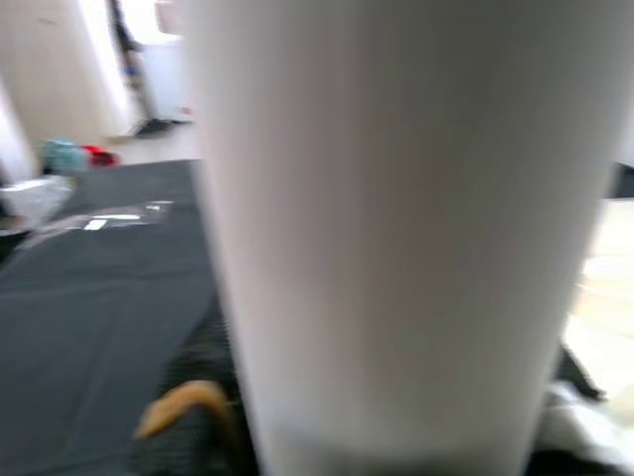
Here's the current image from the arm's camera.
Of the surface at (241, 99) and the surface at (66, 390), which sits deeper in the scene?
the surface at (66, 390)

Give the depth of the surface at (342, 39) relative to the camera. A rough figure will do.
approximately 39 millimetres

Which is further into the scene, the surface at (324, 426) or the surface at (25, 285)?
the surface at (25, 285)

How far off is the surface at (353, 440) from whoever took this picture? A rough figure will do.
approximately 62 millimetres

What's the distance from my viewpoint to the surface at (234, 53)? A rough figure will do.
approximately 42 millimetres

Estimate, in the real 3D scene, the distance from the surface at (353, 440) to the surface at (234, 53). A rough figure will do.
approximately 56 millimetres

